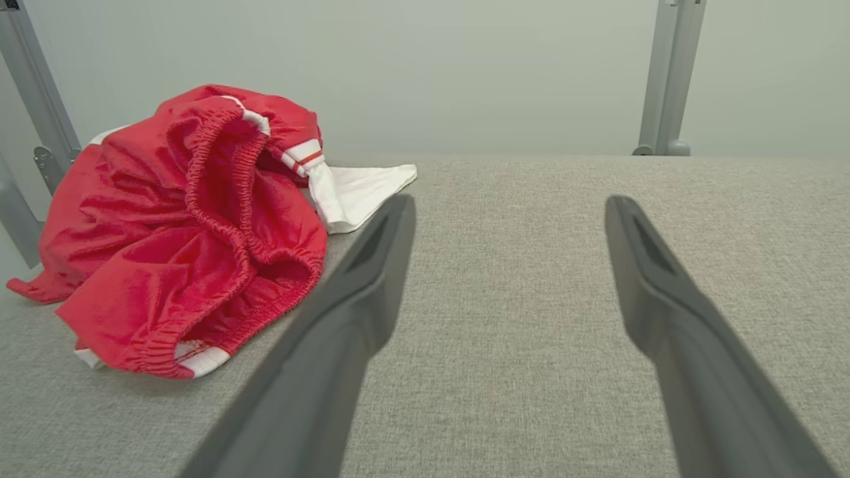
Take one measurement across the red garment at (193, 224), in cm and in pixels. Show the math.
Actual size: about 18.8 cm
Edges: (107, 363), (274, 96)
Size in pixels = sqrt((274 - 107)^2 + (363 - 96)^2) = 315 px
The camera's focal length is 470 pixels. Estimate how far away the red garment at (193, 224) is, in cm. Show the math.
Distance = focal length * actual size / size in pixels = 470 * 18.8 / 315 = 28.1 cm
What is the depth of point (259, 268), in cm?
29.0
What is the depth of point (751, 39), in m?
0.725
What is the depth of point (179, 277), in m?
0.262
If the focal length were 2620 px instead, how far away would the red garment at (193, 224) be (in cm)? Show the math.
Distance = focal length * actual size / size in pixels = 2620 * 18.8 / 315 = 156.4 cm
